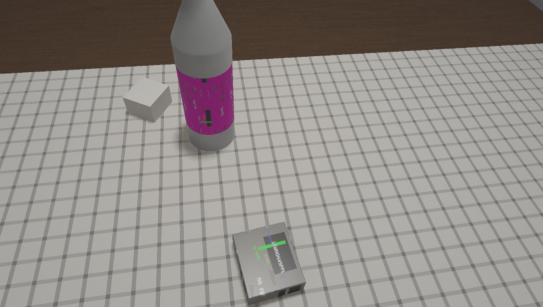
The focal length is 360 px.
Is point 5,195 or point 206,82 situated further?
point 5,195

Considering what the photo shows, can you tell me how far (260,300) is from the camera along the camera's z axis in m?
0.437

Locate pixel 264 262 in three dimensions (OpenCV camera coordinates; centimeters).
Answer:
(-0.9, 13.4, 44.4)

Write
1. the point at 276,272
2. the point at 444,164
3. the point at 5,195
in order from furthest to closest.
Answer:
the point at 444,164
the point at 5,195
the point at 276,272

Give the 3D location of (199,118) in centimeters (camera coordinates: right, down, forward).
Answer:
(-10.4, -5.1, 52.1)

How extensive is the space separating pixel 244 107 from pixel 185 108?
0.145 metres

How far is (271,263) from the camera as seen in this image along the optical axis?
444 millimetres

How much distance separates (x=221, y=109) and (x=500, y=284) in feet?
1.442

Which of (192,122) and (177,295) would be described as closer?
(177,295)

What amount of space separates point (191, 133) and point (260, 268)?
0.784 ft

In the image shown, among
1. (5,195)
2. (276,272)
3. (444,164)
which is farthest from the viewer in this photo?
(444,164)

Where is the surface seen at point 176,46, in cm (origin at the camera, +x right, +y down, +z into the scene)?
(-11.5, -13.0, 43.9)

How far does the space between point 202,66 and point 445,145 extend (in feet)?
1.404

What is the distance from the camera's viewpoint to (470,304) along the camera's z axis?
45.4 centimetres

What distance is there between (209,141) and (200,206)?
4.09 inches

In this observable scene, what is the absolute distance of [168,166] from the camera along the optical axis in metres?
0.557

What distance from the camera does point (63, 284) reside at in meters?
0.441

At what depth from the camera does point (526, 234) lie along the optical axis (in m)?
0.520

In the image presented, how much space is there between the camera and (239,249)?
1.487 ft

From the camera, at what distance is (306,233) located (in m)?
0.501

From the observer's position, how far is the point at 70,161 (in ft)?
1.814

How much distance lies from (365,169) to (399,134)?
0.105m
